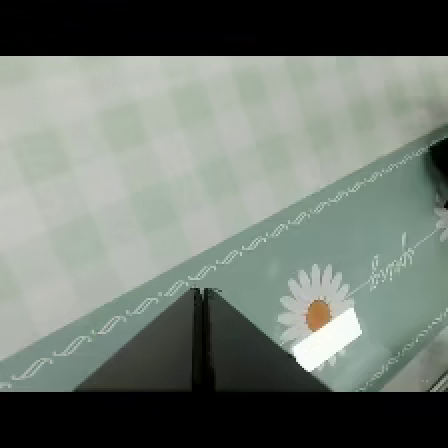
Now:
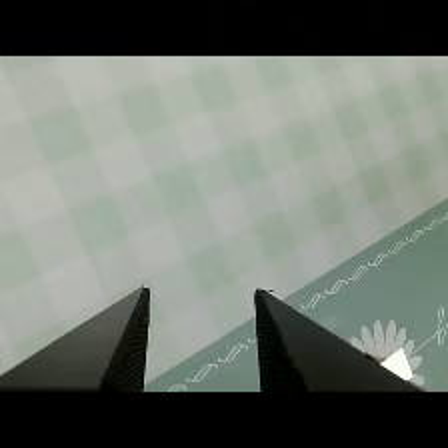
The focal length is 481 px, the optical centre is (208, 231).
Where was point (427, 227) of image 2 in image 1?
[367, 179]
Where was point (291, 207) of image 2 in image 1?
[236, 151]
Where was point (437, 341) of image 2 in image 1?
[369, 286]
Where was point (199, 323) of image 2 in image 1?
[141, 258]
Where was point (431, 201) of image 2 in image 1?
[373, 154]
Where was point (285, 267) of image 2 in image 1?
[228, 209]
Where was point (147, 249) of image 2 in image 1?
[91, 183]
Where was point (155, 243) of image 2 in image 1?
[99, 178]
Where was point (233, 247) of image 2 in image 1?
[177, 186]
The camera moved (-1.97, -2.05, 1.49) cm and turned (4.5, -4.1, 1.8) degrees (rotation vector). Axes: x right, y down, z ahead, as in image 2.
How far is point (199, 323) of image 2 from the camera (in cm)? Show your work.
Match in image 1: (141, 258)
Lens distortion: small
Corrected for the turn = (141, 258) rotated by (-4.5, 4.1, -1.8) degrees = (177, 297)
Parallax in y = 297 - 323 = -26 px
Pixels from centre = 297 - 231 = 66 px
Depth = (focal length × move down - pixels from centre × move ahead) / parallax = (481 × (-2.05) - 66 × 1.49) / (-26) = (-986.05 - 98.34) / (-26) = -1084.39 / (-26) = 41.7 cm
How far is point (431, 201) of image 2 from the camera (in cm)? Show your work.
Match in image 1: (373, 154)
Lens distortion: small
Corrected for the turn = (373, 154) rotated by (-4.5, 4.1, -1.8) degrees = (409, 185)
Parallax in x = 409 - 431 = -22 px
Pixels from centre = 409 - 208 = 201 px
Depth = (focal length × move right - pixels from centre × move ahead) / parallax = (481 × (-1.97) - 201 × 1.49) / (-22) = (-947.57 - 299.49) / (-22) = -1247.06 / (-22) = 56.7 cm
